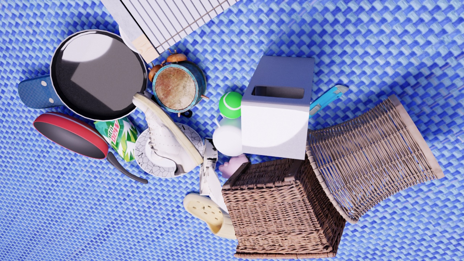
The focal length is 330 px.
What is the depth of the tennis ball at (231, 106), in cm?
80.2
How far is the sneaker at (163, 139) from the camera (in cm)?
82.6
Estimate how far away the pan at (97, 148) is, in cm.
97.4
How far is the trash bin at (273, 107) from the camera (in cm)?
67.4
